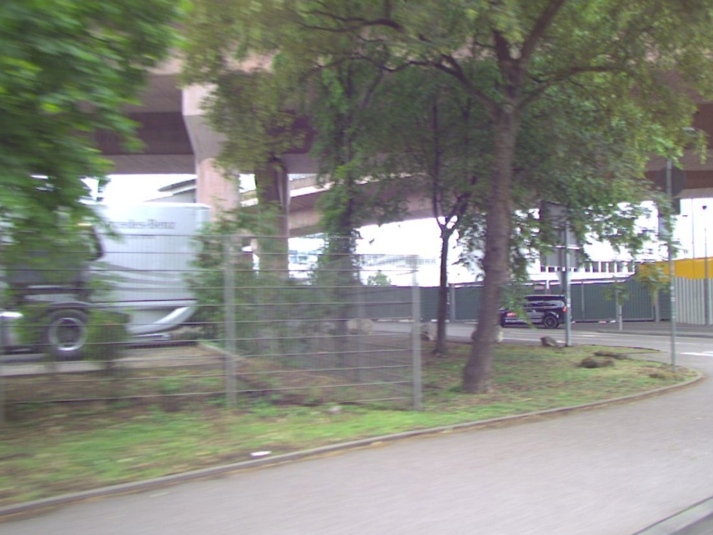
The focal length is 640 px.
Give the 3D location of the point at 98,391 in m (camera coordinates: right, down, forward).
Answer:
(-2.91, 1.35, 7.13)

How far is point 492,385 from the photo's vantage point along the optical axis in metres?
11.4

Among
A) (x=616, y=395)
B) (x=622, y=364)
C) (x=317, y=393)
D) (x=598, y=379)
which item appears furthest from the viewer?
(x=622, y=364)

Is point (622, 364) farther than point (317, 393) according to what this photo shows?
Yes

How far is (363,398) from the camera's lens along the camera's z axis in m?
8.10

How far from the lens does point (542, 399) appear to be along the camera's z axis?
881cm

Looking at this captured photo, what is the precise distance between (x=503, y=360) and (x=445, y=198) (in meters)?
5.32

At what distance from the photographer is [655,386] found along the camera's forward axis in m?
10.1

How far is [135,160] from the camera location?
141 feet

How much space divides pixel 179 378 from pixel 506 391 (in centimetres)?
557

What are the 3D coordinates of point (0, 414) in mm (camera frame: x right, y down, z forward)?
(-3835, 1521, 6765)

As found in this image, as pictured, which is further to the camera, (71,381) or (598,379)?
(598,379)

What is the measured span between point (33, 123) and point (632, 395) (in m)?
8.51

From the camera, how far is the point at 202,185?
2857cm

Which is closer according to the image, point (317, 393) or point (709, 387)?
point (317, 393)

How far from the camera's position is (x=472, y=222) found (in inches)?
584

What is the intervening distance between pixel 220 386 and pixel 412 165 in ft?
40.4

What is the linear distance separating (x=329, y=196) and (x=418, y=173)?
4.15 m

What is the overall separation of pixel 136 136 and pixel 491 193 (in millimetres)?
6574

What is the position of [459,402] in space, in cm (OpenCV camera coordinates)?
(143, 180, 883)

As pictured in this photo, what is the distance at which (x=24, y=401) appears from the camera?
6.84 meters

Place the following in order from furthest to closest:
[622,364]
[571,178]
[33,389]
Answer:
[571,178], [622,364], [33,389]

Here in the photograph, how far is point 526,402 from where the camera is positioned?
837 cm
